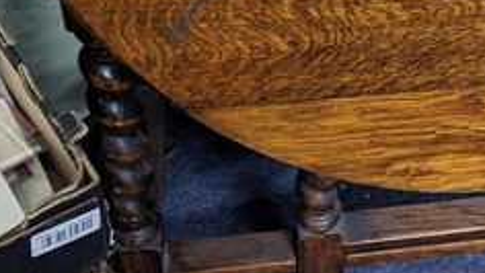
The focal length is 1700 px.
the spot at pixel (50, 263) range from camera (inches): 62.7
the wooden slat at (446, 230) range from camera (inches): 75.4
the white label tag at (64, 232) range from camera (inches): 62.4
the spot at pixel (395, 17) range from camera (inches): 60.4
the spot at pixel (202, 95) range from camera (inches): 61.2
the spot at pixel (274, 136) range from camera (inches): 63.2
